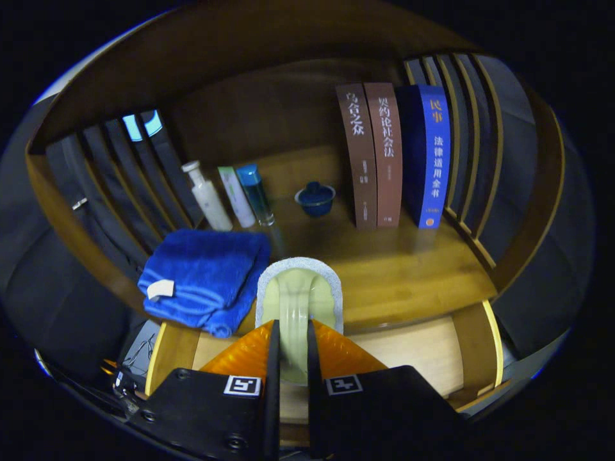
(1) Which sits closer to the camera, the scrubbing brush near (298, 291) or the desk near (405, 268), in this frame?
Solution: scrubbing brush
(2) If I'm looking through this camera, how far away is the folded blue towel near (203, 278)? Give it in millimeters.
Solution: 233
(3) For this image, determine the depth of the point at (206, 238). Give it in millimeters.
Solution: 293
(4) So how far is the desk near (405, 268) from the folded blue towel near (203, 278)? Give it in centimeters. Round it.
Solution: 27
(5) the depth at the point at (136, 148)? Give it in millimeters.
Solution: 250
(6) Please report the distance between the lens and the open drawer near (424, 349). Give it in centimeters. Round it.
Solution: 25
